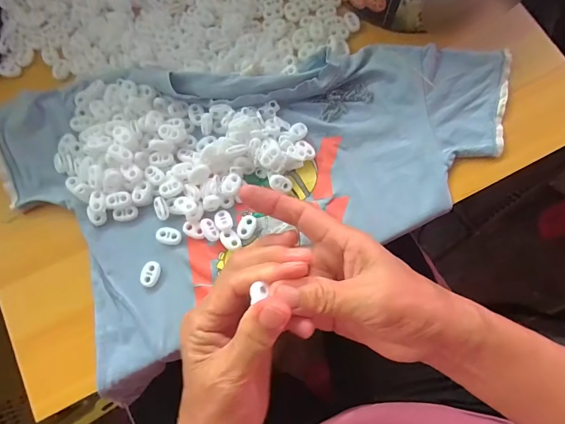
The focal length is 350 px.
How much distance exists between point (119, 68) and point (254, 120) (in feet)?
0.49

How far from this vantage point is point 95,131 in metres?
0.33

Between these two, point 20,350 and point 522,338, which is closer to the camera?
point 522,338

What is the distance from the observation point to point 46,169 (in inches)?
13.42

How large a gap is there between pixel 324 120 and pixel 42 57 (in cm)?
30.5

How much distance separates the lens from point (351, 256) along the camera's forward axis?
23.1cm

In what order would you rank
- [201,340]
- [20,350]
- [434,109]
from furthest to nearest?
1. [434,109]
2. [20,350]
3. [201,340]

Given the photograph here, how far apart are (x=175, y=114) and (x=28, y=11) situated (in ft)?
0.69

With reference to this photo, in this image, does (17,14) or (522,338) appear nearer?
(522,338)

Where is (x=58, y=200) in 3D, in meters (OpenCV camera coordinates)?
(-0.206, -0.011, 0.325)

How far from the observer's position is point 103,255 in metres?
0.32

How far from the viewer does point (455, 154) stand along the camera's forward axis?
0.34m

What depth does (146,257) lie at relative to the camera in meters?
0.32

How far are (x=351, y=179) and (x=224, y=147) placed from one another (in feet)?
0.41

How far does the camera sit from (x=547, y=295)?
2.712ft

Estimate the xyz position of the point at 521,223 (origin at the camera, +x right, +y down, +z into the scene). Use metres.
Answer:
(0.582, 0.027, 0.864)

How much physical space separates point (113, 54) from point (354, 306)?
1.115 feet

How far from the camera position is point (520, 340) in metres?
0.23

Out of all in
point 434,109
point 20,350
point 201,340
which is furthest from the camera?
point 434,109

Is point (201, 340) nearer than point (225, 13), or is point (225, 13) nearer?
point (201, 340)

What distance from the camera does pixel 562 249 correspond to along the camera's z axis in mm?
823

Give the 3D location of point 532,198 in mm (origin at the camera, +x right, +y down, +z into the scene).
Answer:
(597, -32, 846)

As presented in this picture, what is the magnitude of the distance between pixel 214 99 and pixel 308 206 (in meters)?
0.17
